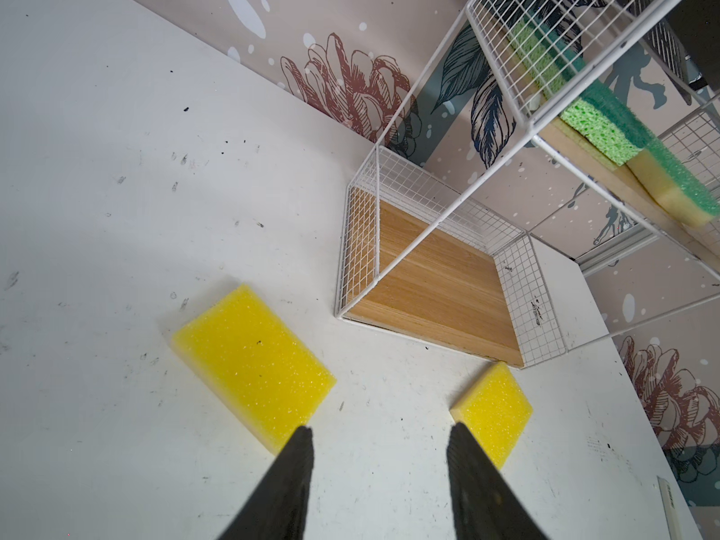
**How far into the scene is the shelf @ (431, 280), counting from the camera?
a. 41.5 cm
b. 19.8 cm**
a

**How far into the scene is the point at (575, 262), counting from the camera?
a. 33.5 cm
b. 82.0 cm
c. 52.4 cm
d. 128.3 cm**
b

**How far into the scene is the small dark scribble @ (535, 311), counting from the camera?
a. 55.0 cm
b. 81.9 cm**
a

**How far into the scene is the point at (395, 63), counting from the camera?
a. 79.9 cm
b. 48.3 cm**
b

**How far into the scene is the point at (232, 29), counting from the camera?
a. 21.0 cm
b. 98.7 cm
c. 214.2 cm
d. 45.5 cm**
d

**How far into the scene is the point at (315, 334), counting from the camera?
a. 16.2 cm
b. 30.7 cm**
b

